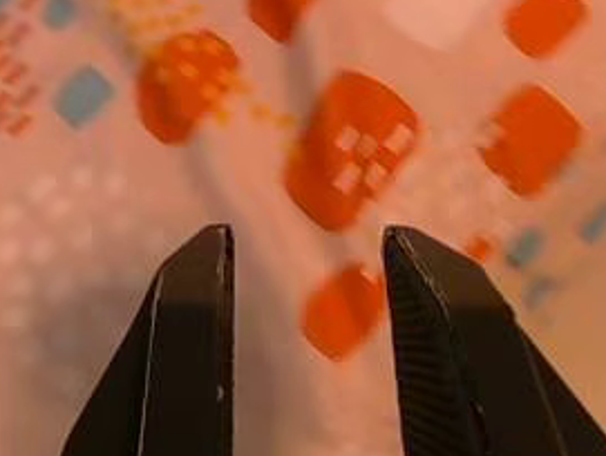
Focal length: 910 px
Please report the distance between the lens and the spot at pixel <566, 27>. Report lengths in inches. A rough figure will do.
10 inches.

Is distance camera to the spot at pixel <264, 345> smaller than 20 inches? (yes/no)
Yes.

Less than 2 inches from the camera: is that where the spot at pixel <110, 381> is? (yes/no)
No.

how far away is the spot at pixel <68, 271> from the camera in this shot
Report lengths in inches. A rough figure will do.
10 inches.

